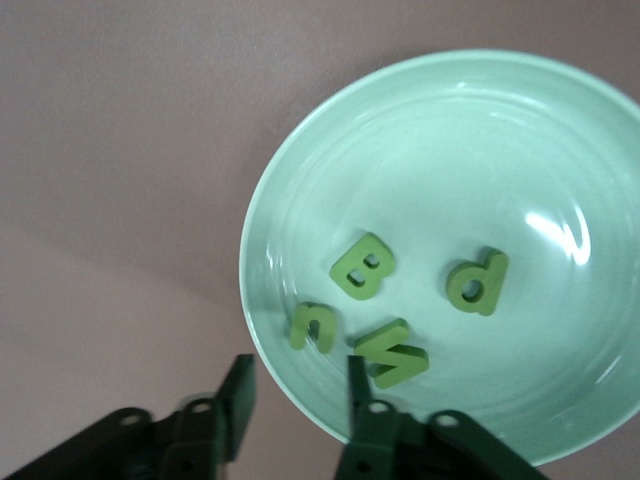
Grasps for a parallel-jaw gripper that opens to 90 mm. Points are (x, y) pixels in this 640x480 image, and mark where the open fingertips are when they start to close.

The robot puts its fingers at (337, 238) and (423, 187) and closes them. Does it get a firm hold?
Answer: No

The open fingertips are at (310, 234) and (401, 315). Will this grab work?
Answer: No

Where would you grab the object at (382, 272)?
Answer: [[323, 280], [406, 249]]

